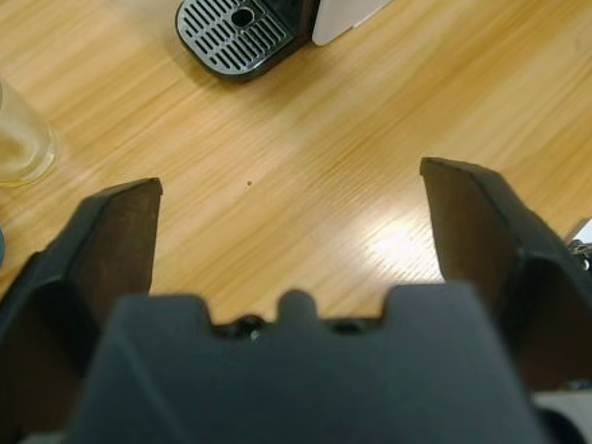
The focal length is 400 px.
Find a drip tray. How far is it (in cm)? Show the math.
Location: (226, 23)
Opposite edges: (199, 58), (261, 1)
Size in pixels = sqrt((261 - 199)**2 + (58 - 1)**2) = 84 px
Real size ~ 7.2 cm
Depth = focal length * real size / size in pixels = 400 * 7.2 / 84 = 34.3 cm
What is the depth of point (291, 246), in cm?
32.4
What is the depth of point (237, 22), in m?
0.337
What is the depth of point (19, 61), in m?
0.332
